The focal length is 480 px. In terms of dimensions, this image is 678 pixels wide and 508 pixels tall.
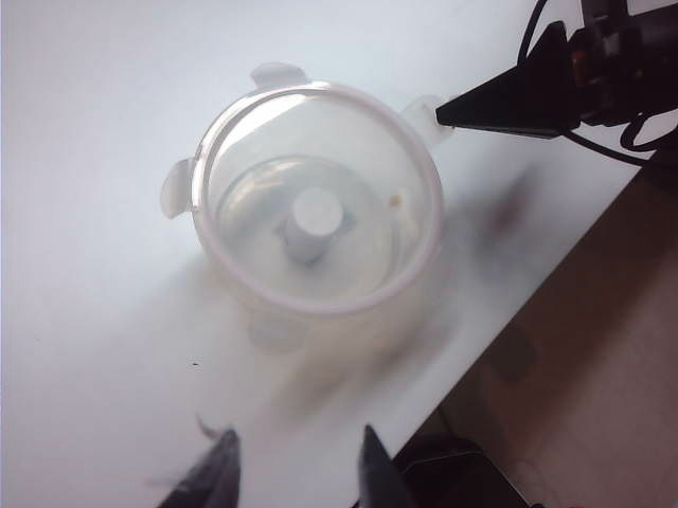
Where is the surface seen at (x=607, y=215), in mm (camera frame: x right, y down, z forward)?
(742, -115, 1383)

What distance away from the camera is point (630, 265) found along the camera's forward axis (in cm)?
134.6

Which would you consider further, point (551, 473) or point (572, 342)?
point (572, 342)

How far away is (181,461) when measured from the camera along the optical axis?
12.10 inches

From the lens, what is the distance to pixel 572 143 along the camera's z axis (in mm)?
460

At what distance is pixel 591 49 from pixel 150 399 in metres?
0.332

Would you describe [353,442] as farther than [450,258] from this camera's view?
No

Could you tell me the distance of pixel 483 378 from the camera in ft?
3.769

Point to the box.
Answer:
[266, 307]

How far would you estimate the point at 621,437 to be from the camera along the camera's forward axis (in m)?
1.182

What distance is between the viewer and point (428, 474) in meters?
0.946

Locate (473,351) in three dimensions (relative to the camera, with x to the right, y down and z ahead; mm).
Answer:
(97, 75, 374)

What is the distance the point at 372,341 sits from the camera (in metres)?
0.358

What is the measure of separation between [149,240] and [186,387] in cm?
10.7

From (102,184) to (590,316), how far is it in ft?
4.076

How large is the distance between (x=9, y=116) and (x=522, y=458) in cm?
115.0

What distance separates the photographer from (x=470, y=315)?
0.382 m
